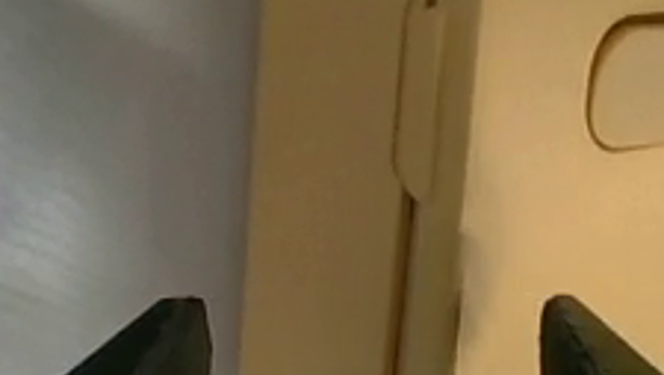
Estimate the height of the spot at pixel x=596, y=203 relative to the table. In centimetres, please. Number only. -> 4.5
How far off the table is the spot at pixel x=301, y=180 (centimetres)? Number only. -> 1.7
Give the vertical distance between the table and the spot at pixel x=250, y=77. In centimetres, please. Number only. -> 0.0
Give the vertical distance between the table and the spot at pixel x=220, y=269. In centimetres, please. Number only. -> 0.0
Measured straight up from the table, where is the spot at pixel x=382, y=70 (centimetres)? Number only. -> 3.3
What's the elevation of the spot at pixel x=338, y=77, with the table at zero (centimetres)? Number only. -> 2.4
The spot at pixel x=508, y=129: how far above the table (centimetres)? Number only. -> 4.5
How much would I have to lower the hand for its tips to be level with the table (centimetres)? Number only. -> 4.3
